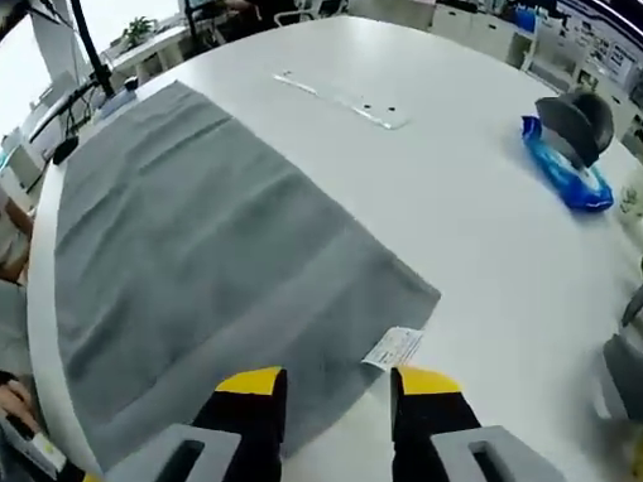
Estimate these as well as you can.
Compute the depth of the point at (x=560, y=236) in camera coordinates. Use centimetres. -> 19.8 cm.
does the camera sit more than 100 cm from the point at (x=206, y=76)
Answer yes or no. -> No.
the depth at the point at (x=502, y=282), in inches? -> 7.2 in.
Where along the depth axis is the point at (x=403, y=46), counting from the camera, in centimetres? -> 51.4 cm.
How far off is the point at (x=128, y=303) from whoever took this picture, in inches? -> 7.6 in.
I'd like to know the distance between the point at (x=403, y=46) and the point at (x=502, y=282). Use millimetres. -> 623 mm.
